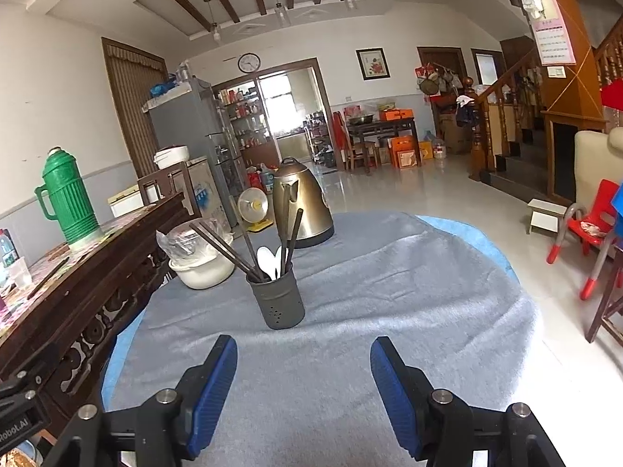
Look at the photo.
Q: Setting something down next to the green thermos jug at (x=73, y=213) but not between the brass-coloured kettle at (x=295, y=182) and the green thermos jug at (x=73, y=213), which side of the green thermos jug at (x=73, y=213) should it go, right or left?
A: Left.
Q: Pushing the brass-coloured kettle at (x=295, y=182) in a straight line until it touches the green thermos jug at (x=73, y=213): which way does the brass-coloured kettle at (x=295, y=182) travel in the camera's view, right or left?
A: Left.
